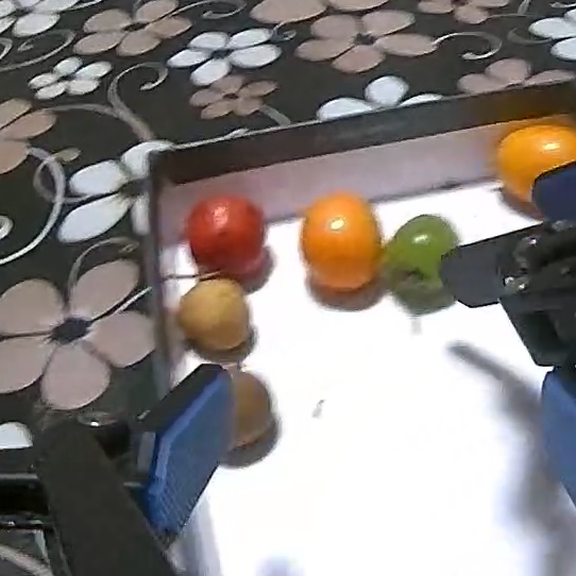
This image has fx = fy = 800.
Operator: If the arm carries something sideways from the green fruit @ [410, 261] to the red tomato @ [227, 227], which direction does it move across the picture, right or left?
Robot: left
Operator: Once the photo is flipped left to right, which side of the frame holds the green fruit @ [410, 261], left or right?
Robot: left
Operator: Scanning the photo from right to left, which object comes up first: the orange fruit @ [339, 227] or the red tomato @ [227, 227]?
Robot: the orange fruit
